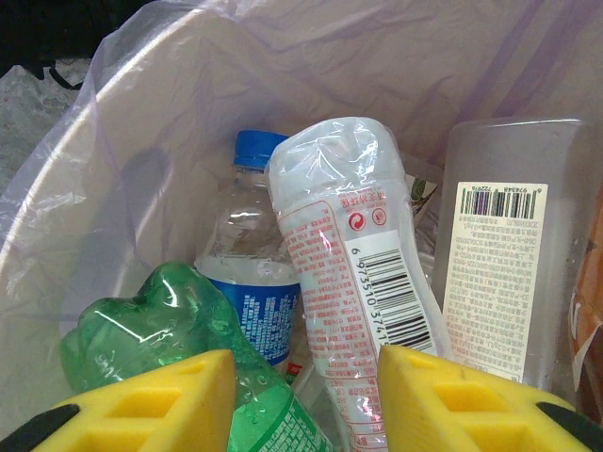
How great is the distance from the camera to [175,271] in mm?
140

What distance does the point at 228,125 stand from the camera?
17.0 cm

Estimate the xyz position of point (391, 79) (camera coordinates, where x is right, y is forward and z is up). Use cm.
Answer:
(4.1, 17.1, 6.9)

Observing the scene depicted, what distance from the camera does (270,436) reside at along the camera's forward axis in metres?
0.12

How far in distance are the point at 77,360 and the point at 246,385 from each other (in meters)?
0.06

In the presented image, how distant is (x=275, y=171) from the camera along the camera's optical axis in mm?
148

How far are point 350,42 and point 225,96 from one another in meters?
0.06

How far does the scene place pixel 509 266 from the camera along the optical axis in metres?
0.14

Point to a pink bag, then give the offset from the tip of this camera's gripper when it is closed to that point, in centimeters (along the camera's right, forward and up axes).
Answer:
(284,65), offset (-0.9, 5.7, 10.2)

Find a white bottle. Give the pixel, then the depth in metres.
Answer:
[350, 264], 0.134 metres

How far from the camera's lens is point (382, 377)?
0.289 ft

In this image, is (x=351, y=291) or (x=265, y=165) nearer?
(x=351, y=291)

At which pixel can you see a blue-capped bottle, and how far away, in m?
(250, 246), 0.174 m

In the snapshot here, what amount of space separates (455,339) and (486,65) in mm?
117

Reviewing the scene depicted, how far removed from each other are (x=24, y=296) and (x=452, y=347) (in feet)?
0.52

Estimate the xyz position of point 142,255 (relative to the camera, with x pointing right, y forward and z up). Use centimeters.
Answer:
(-7.2, 16.5, -1.3)

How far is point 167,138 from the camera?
14.8cm

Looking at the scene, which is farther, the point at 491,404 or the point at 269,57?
the point at 269,57

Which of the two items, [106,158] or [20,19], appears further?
[20,19]

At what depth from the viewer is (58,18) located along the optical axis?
31.1 cm

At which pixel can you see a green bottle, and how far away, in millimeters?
(179, 339), 125 millimeters
